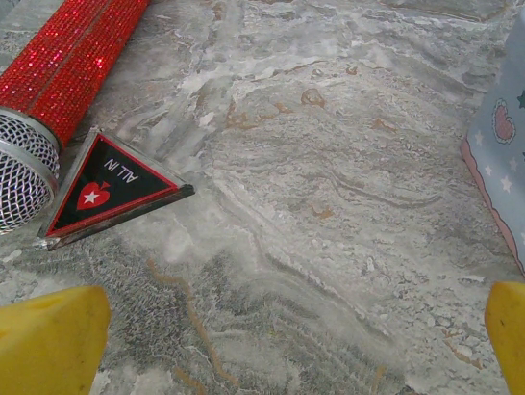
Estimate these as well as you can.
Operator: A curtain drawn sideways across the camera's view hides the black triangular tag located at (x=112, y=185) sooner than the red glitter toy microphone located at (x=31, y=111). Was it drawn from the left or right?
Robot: Right
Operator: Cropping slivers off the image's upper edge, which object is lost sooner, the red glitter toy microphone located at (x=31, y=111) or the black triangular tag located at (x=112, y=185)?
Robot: The red glitter toy microphone
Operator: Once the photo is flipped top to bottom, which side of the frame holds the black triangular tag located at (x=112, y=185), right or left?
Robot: Left
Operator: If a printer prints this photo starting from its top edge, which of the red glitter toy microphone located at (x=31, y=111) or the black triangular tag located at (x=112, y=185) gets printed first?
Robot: The red glitter toy microphone
